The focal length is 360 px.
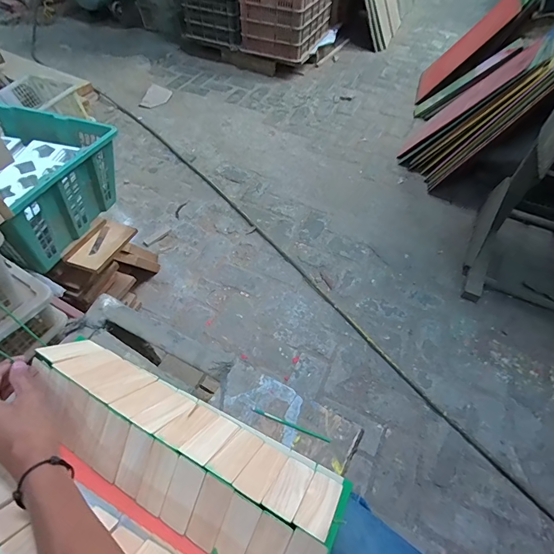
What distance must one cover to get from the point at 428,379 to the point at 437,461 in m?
0.235

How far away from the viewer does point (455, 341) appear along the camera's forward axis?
120.5 cm

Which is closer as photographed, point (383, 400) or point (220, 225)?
point (383, 400)

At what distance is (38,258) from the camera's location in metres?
0.815

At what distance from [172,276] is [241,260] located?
26.8 centimetres

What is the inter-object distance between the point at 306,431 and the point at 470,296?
1.124 meters

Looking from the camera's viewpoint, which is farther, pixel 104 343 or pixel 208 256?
pixel 208 256

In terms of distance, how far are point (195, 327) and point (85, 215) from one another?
480mm

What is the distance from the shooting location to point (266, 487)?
34.3 centimetres

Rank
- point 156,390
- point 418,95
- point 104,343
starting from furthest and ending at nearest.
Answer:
point 418,95
point 104,343
point 156,390

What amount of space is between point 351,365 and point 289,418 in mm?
772

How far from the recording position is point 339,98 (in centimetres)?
223.0

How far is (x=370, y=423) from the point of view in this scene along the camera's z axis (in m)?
1.047

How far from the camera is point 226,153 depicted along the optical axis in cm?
181.2

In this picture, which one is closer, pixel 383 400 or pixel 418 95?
pixel 383 400

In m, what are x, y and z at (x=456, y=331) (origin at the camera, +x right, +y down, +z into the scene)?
(0.620, 0.189, 1.232)

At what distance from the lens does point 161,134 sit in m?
1.906

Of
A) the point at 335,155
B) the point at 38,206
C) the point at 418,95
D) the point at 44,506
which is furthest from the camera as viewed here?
the point at 418,95

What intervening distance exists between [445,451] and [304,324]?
55.1 centimetres

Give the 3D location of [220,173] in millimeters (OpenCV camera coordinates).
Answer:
(-271, -500, 1715)

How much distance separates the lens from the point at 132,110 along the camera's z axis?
208.2cm

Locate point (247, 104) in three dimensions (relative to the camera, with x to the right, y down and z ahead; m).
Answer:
(-0.179, -1.031, 2.136)

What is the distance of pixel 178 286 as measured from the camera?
130.5 cm
